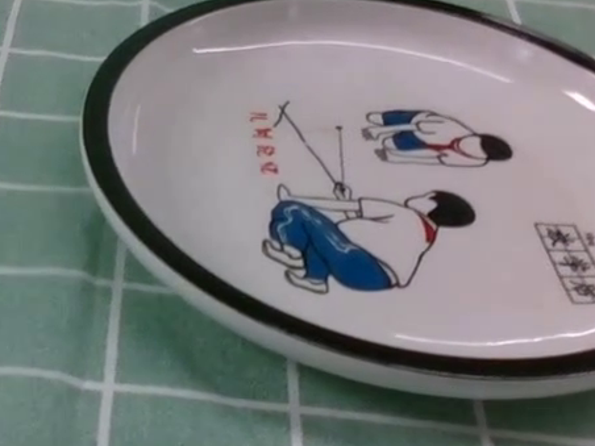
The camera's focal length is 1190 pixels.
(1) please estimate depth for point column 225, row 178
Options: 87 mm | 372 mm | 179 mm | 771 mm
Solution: 372 mm
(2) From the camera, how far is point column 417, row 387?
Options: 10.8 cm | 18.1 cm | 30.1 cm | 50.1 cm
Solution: 30.1 cm
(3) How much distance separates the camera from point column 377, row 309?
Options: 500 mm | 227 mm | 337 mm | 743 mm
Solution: 337 mm
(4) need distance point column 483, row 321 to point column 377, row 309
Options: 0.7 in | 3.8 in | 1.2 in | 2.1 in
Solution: 1.2 in
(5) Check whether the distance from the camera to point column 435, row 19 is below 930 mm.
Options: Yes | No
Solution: Yes
